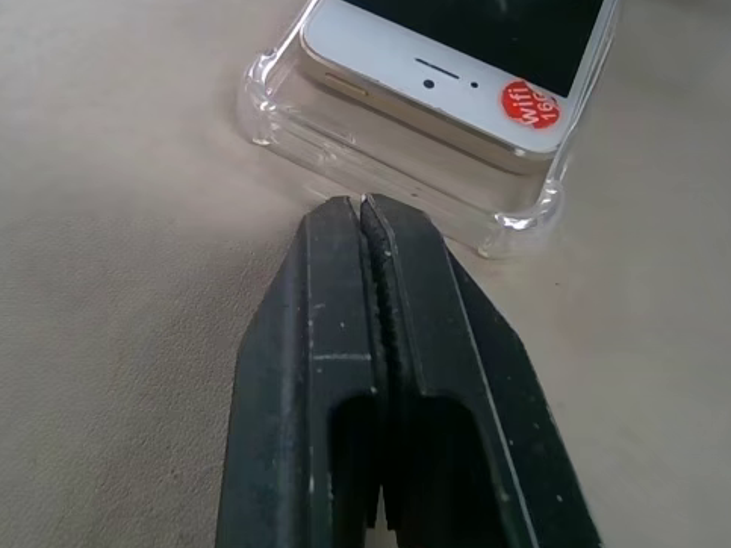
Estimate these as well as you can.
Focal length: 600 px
> How wide does the round red sticker measure? (Unit: centimeters) Reply in plain English.
Around 1.1cm, I'd say.
> What's the range from the camera to the round red sticker? (Unit: centimeters) Reply in plain English.
I'd estimate 10.9cm.
> What is the true 3D distance from the phone located at (494, 85) to the round red sticker located at (531, 108)? (Unit: centimeters) Reply in plain English.
My estimate is 0.8cm.
